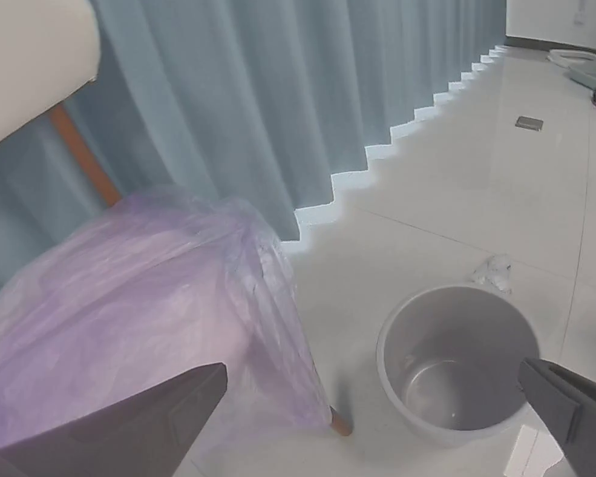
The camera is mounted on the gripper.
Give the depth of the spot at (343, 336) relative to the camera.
~696mm
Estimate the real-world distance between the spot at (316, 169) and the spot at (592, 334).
~832mm
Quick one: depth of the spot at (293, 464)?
~533mm
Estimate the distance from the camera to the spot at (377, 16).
~834mm
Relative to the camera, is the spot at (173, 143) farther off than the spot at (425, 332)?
yes
